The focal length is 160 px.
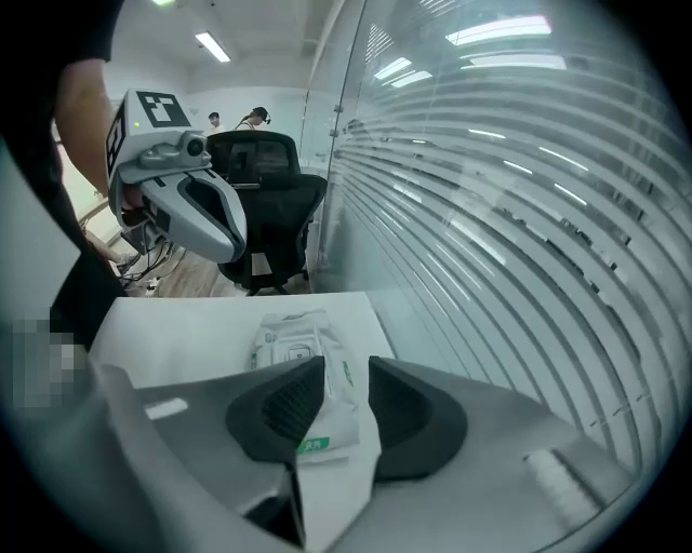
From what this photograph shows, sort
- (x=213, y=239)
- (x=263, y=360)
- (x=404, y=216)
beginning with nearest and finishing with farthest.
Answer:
(x=213, y=239), (x=263, y=360), (x=404, y=216)

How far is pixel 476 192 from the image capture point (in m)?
0.155

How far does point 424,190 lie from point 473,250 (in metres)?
0.125

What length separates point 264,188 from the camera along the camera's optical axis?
1.411 feet

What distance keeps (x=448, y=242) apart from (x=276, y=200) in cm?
54.3

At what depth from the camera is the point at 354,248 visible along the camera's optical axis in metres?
0.524

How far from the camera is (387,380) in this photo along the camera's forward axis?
0.086 metres

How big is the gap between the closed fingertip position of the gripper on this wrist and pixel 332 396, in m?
0.108

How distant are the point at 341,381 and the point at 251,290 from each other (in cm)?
90.4

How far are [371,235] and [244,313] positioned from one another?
12.98 inches

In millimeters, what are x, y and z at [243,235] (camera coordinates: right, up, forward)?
(-93, 36, 130)

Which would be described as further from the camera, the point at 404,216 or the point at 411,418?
the point at 404,216

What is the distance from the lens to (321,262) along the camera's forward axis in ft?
3.401

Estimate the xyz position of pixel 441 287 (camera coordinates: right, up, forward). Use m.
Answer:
(0.131, -0.016, 0.212)

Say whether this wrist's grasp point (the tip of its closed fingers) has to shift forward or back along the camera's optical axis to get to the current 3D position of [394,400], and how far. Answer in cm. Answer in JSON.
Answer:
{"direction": "back", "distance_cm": 2.8}

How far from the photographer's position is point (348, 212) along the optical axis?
21.62 inches

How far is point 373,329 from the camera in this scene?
295mm

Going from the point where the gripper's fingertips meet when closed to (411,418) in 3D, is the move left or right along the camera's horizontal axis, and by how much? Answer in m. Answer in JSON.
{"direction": "right", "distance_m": 0.038}

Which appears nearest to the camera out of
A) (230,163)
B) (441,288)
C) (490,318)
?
(490,318)

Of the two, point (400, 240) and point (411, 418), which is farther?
point (400, 240)

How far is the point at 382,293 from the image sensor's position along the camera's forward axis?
35.7 cm

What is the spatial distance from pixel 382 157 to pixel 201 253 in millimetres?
394

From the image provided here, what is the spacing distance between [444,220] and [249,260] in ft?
2.616

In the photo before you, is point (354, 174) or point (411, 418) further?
point (354, 174)

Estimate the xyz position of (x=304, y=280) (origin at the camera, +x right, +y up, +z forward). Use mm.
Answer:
(-382, -35, 1411)

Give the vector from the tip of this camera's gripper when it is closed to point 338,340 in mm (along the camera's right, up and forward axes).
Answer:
(-6, -40, 120)

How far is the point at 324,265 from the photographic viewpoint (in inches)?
37.44
